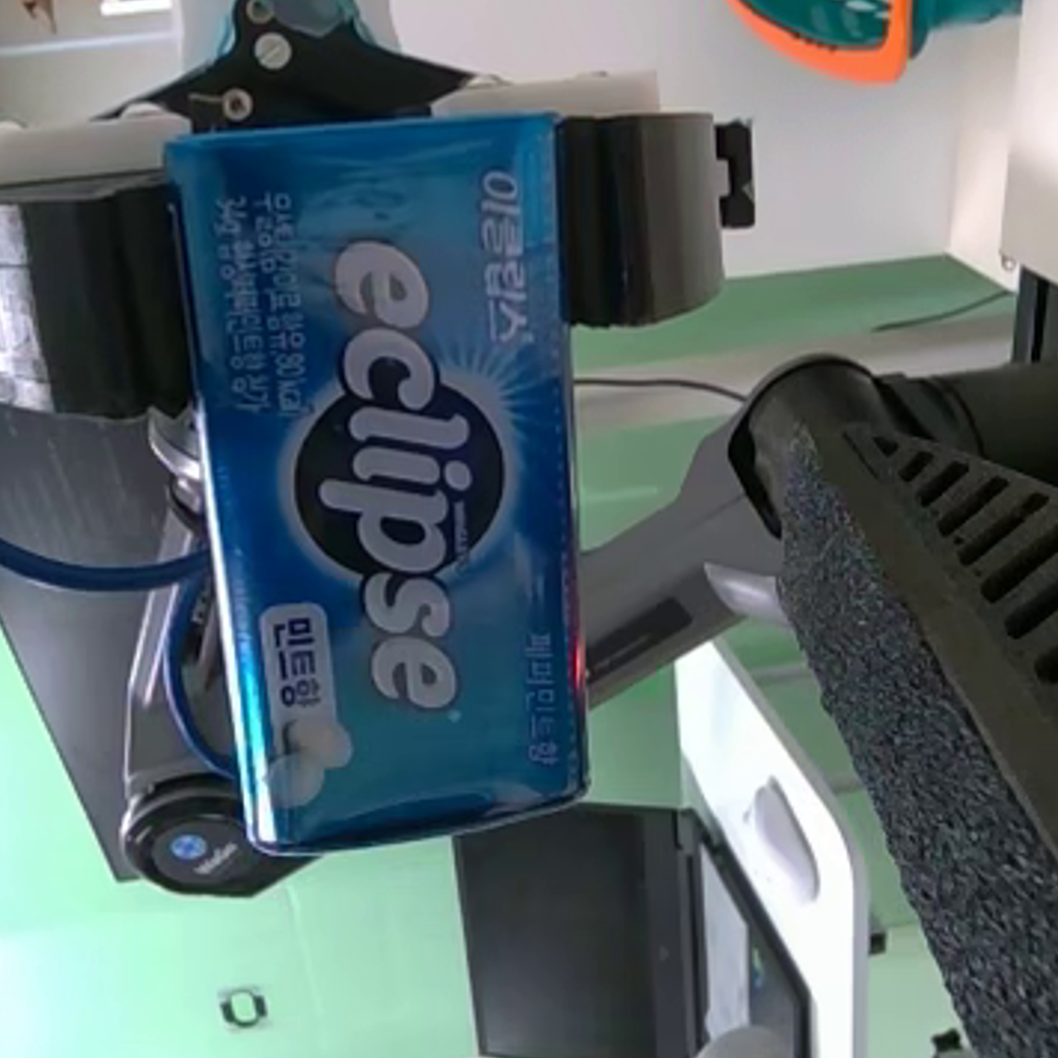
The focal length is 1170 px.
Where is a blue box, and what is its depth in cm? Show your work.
Pixel: (384, 387)
Edge pixels: (360, 126), (415, 837)
Size in the image = sqrt((415 - 360)**2 + (837 - 126)**2) = 713 px
Physical size ~ 7.7 cm
Depth = focal length * physical size / size in the image = 1170 * 7.7 / 713 = 12.6 cm
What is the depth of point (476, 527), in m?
0.122
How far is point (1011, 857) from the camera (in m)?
0.069
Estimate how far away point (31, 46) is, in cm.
435.4
